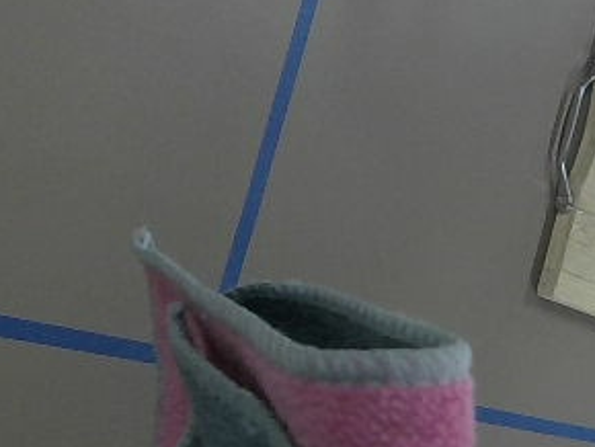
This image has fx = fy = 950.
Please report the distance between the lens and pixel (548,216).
About 25.9 in from the camera.

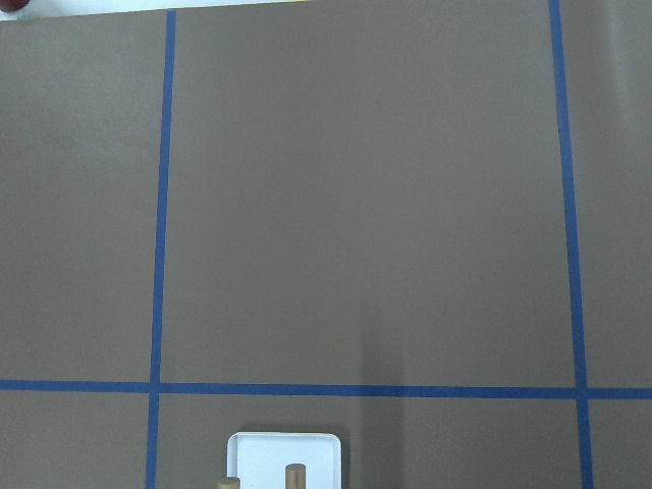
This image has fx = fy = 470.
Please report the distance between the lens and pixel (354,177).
About 18.6 in from the camera.

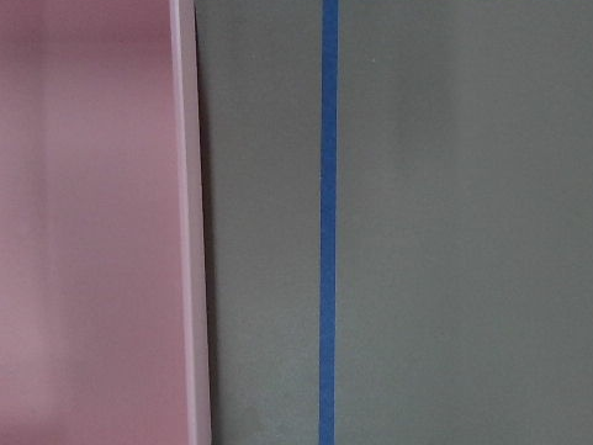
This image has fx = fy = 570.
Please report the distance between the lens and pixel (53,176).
About 14.4 in from the camera.

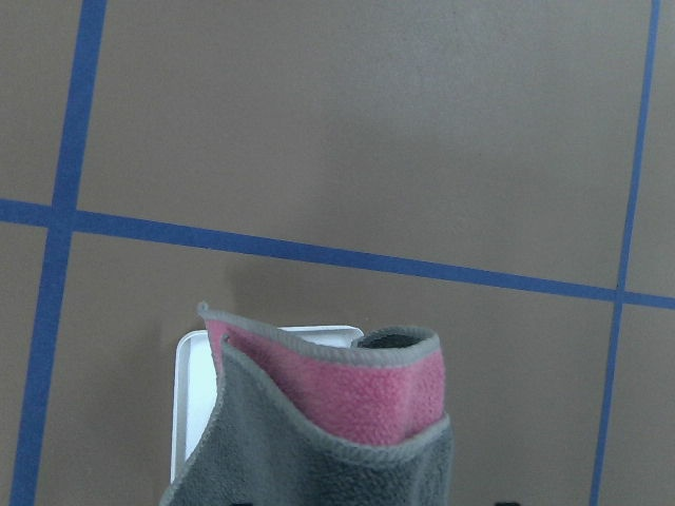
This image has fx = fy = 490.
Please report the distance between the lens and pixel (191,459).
About 7.8 in from the camera.

